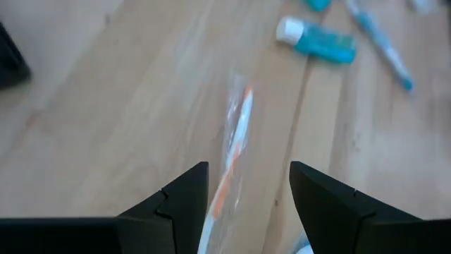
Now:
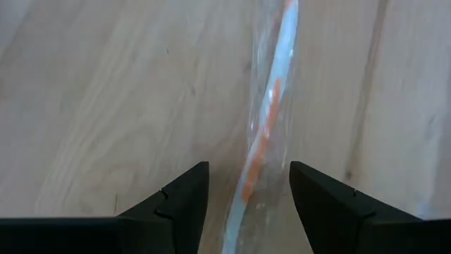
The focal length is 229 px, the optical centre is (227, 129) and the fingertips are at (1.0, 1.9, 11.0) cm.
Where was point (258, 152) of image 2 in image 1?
[225, 186]
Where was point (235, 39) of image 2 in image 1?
[213, 110]
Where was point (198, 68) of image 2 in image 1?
[188, 127]
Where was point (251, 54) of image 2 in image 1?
[223, 122]
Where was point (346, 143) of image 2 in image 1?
[276, 184]
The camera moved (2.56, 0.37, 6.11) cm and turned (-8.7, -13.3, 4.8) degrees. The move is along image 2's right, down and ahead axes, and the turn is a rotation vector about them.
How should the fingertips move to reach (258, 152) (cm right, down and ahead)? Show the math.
Same point in image 1: (225, 186)
Lens distortion: small
With the camera's turn undone = (225, 186) rotated by (8.7, 13.3, -4.8) degrees = (282, 149)
Shift in x = 282 - 258 = 24 px
Pixels from centre = 282 - 227 = 55 px
Depth = (focal length × move right - pixels from centre × move ahead) / shift = (229 × 2.56 - 55 × 6.11) / 24 = (586.24 - 336.05) / 24 = 250.19 / 24 = 10.4 cm
Right of the camera = (x - centre x) × depth / focal length = (258 - 227) × 10.4 / 229 = 1.4 cm
Down from the camera = (y - centre y) × depth / focal length = (152 - 129) × 10.4 / 229 = 1.0 cm
Offset = (right, down, depth) - fingertips = (1.4, 1.0, 10.4) - (1.0, 1.9, 11.0) = (0.4, -0.9, -0.6) cm
Would the fingertips close on that exact spot? yes
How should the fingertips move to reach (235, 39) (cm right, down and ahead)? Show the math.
Same point in image 1: (213, 110)
Lens distortion: small
With the camera's turn undone = (213, 110) rotated by (8.7, 13.3, -4.8) degrees = (264, 73)
Shift in y = 73 - 39 = 34 px
Pixels from centre = 73 - 129 = -56 px
Depth = (focal length × move down - pixels from centre × move ahead) / shift = (229 × 0.37 - (-56) × 6.11) / 34 = (84.73 - (-342.16)) / 34 = 426.89 / 34 = 12.6 cm
Right of the camera = (x - centre x) × depth / focal length = (235 - 227) × 12.6 / 229 = 0.4 cm
Down from the camera = (y - centre y) × depth / focal length = (39 - 129) × 12.6 / 229 = -5.0 cm
Offset = (right, down, depth) - fingertips = (0.4, -5.0, 12.6) - (1.0, 1.9, 11.0) = (-0.6, -6.9, 1.6) cm
Would the fingertips close on that exact spot? no
